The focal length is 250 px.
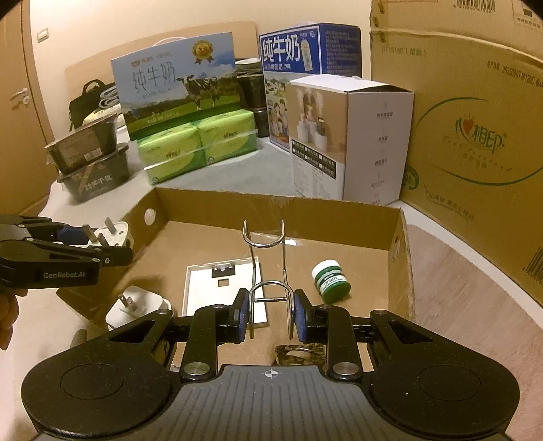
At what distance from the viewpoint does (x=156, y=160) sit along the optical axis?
46.8 cm

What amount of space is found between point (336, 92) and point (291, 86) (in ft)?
0.319

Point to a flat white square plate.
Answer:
[222, 288]

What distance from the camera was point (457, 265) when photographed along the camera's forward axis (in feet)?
0.861

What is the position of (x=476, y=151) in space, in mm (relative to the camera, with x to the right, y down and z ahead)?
(254, -103, 223)

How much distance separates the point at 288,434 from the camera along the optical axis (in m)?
0.037

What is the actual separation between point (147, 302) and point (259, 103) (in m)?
0.549

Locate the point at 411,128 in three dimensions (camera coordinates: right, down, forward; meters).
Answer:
(0.203, -0.154, 0.303)

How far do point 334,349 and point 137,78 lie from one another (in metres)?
0.576

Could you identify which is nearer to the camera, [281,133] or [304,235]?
[304,235]

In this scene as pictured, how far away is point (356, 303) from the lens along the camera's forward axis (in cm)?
24.5

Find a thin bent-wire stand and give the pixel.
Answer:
(271, 282)

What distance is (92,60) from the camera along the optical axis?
0.972 m

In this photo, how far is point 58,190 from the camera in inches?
23.60

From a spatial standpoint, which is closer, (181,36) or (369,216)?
(369,216)

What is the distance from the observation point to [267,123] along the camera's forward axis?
23.55 inches

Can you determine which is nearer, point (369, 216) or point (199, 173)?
point (369, 216)

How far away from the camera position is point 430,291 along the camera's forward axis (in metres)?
0.242

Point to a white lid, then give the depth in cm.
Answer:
[325, 266], 24.7 cm

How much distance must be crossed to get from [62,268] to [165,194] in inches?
8.88
